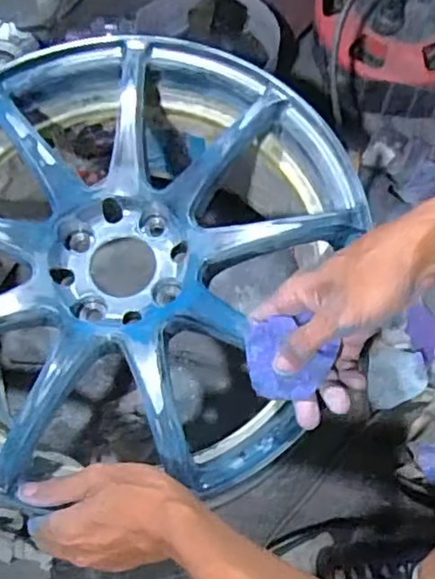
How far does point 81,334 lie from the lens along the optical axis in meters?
0.521

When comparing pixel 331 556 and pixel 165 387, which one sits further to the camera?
pixel 331 556

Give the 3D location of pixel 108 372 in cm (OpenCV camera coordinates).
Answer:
(-11.9, 9.4, 68.7)

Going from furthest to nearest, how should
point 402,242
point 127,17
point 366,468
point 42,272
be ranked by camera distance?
point 127,17 → point 366,468 → point 42,272 → point 402,242

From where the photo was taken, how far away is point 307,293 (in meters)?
0.419

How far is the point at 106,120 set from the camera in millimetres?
652

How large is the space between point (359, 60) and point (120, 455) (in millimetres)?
534

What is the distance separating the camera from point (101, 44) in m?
0.604

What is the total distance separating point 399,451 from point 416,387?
7.3 centimetres

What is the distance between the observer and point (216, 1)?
0.755 meters

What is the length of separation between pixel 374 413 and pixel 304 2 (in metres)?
0.540

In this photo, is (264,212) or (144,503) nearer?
(144,503)

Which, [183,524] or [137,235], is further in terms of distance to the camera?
[137,235]

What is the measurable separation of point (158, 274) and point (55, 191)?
116 mm

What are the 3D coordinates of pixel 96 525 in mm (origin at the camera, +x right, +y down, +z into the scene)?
(-84, 166, 427)

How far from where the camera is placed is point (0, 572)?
2.073 feet

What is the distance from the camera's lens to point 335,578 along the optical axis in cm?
56.6

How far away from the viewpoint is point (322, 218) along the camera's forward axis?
20.64 inches

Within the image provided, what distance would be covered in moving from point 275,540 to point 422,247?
1.271ft

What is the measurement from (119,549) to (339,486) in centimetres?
29.3

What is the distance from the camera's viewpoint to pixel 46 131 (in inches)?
25.20

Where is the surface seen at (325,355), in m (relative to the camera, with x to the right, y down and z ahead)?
(0.076, 0.047, 0.430)

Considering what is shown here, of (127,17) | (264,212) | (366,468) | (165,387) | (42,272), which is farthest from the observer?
(127,17)
